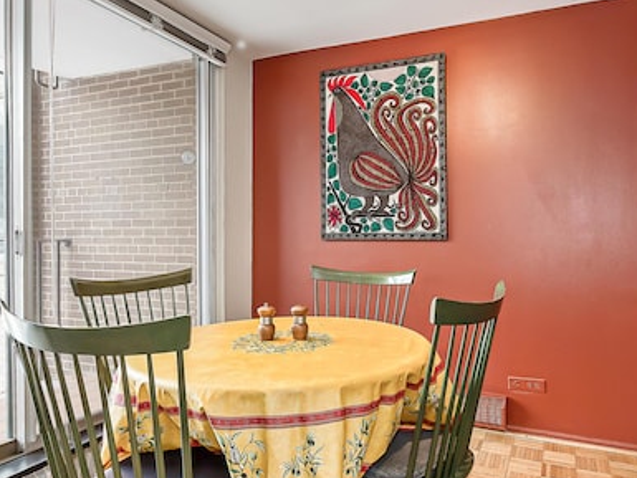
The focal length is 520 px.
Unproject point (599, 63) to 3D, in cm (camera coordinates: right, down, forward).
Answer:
(154, -96, 287)

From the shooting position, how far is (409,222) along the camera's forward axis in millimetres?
3286

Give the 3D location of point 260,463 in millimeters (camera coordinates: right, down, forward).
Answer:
(-140, 549, 1253)

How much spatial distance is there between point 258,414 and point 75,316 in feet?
8.80

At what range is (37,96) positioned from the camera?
2549 mm

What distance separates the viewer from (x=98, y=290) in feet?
6.72

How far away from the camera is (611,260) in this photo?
9.21 ft

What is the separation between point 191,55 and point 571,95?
7.69 ft

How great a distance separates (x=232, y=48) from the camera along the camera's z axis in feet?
12.1

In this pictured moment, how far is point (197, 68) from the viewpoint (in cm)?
358

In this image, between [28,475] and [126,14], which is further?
[126,14]

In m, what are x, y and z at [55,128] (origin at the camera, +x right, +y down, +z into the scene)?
(-1.45, -0.60, 3.01)

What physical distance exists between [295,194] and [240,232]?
18.9 inches

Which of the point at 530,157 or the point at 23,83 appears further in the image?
the point at 530,157

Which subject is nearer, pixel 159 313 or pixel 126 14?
pixel 126 14

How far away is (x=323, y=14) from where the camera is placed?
3150 mm

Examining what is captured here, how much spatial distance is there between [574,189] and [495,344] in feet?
3.30

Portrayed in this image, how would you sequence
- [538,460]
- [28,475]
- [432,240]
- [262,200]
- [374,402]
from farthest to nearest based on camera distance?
1. [262,200]
2. [432,240]
3. [538,460]
4. [28,475]
5. [374,402]

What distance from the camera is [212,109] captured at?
11.8 ft

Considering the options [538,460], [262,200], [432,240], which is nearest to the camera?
[538,460]

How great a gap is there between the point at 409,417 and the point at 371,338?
1.04 ft

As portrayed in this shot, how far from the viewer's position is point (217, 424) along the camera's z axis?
126 cm

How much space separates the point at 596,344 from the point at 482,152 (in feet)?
4.20
